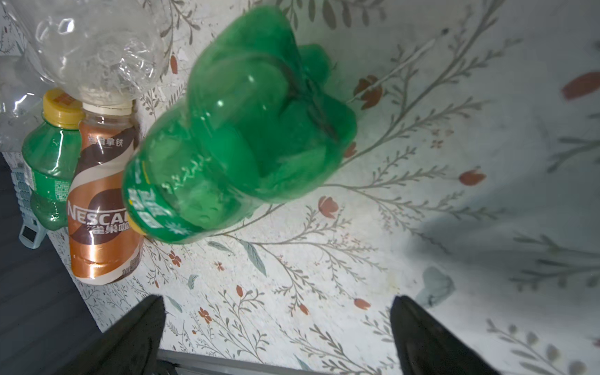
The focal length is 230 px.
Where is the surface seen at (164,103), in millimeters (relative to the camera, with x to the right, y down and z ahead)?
(-100, -58, 161)

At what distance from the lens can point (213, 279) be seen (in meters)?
0.21

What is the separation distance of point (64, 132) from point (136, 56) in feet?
0.37

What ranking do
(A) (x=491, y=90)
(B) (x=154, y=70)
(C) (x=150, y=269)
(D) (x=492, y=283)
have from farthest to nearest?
(C) (x=150, y=269) > (B) (x=154, y=70) > (D) (x=492, y=283) > (A) (x=491, y=90)

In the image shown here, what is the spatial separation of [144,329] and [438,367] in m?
0.09

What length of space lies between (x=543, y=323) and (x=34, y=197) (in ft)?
1.23

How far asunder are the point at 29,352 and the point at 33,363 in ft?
0.08

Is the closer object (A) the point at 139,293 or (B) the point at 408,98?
(B) the point at 408,98

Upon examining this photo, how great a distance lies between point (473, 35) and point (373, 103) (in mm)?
35

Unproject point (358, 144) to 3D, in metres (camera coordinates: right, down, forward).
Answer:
(0.026, -0.019, 0.109)

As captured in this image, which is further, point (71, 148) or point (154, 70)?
point (71, 148)

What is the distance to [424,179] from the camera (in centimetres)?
10.2

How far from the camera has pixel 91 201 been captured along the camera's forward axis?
0.17m

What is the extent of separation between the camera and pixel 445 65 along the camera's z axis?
0.281ft

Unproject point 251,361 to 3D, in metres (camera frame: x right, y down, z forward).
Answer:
(-0.047, 0.152, 0.225)

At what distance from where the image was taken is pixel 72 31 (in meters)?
0.10

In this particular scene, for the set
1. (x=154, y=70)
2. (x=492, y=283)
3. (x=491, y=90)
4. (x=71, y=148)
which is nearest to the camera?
(x=491, y=90)

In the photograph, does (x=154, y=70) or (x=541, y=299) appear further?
(x=154, y=70)

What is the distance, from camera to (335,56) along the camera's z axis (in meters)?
0.10

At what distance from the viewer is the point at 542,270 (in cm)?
9.6

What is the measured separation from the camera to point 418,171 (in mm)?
102

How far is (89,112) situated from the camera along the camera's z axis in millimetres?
155
